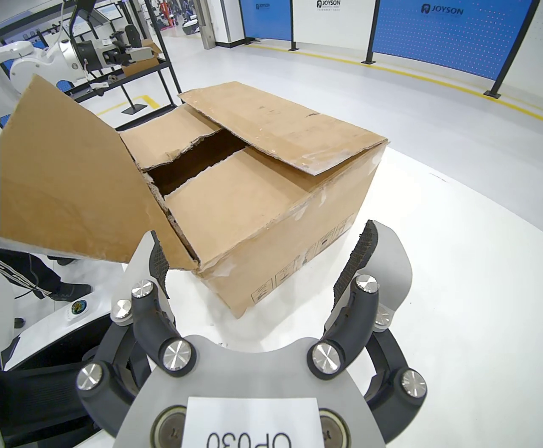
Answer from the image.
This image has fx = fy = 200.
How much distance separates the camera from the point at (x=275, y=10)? 307.0 centimeters
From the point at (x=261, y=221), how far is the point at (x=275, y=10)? 439.5 centimeters
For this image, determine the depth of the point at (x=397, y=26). 205.2 centimeters
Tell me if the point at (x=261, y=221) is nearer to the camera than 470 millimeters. yes
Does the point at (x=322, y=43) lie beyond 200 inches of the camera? no
